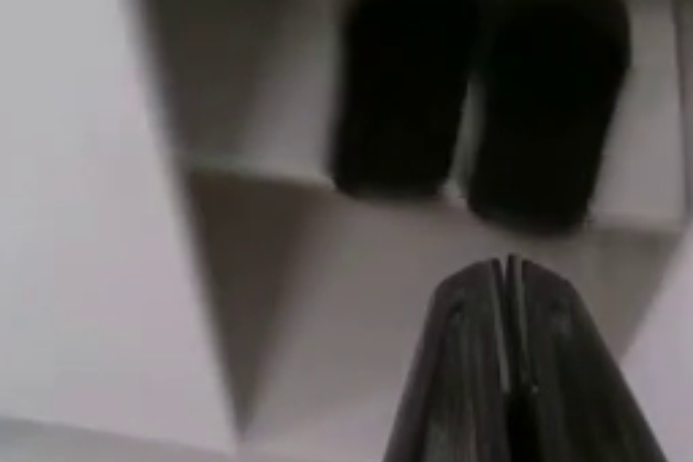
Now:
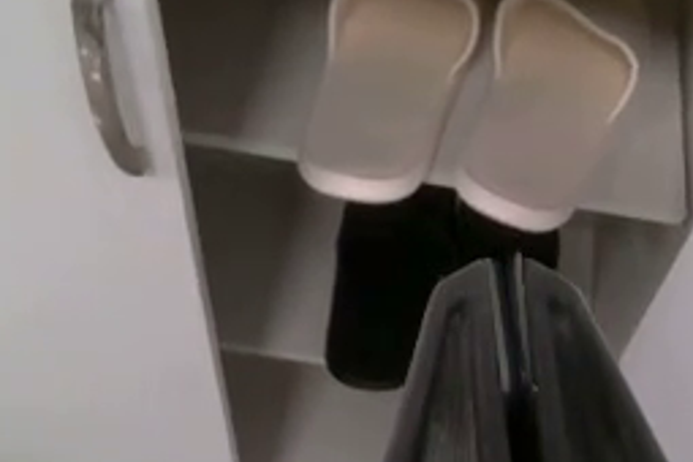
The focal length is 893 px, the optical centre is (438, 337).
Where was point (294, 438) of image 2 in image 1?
[285, 326]
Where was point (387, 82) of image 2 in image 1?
out of view
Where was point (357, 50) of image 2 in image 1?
out of view
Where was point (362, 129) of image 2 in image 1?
out of view
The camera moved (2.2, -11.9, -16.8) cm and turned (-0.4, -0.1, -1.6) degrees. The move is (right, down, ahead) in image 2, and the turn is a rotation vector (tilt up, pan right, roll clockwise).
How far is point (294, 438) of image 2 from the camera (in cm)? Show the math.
Same point in image 1: (285, 326)
Lens distortion: small
Without the rotation = (285, 326) rotated by (0.4, 0.1, 1.6) degrees = (287, 316)
Disparity in y = 316 - 438 = -122 px
Pixels from centre = 316 - 337 = -21 px
Depth = (focal length * move down - pixels from centre * move ahead) / disparity = (893 * (-11.9) - (-21) * (-16.8)) / (-122) = (-10626.7 - 352.8) / (-122) = -10979.5 / (-122) = 90.0 cm
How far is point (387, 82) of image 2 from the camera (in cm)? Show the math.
Same point in image 1: out of view, so can't triangulate
Depth ~ 50.7 cm
